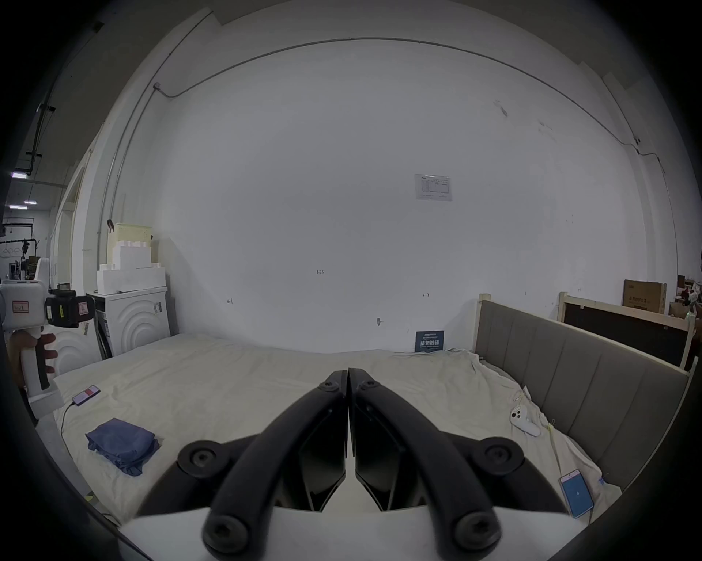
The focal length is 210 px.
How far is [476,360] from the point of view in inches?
31.02

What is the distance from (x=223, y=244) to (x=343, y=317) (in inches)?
36.60

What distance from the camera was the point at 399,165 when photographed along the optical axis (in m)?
1.099

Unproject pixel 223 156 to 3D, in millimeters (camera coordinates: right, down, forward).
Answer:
(-949, -919, 1168)

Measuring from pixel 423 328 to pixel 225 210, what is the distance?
1475 mm

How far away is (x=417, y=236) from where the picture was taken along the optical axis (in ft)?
3.668

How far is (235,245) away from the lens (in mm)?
1198

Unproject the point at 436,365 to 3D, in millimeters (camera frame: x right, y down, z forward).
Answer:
(374, 373, 816)

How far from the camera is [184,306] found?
49.72 inches

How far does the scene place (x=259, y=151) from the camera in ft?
3.760

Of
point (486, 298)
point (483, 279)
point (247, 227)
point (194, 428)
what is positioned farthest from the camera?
point (247, 227)

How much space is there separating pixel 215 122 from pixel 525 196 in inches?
97.30

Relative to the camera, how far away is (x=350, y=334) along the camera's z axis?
1.169 meters

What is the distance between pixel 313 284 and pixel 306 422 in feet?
3.704

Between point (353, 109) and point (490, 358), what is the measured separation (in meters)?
1.713

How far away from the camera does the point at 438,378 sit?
70.8cm

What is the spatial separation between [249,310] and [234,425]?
862 millimetres

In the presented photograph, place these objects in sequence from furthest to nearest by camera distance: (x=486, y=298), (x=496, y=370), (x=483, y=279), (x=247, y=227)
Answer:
(x=247, y=227) → (x=483, y=279) → (x=486, y=298) → (x=496, y=370)

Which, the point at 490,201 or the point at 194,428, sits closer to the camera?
the point at 194,428

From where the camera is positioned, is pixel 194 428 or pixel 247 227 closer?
pixel 194 428

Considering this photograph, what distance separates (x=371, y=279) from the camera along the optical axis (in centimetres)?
114.8

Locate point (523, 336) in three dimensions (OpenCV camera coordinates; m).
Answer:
(0.701, 0.226, 0.636)

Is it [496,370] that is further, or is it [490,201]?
[490,201]
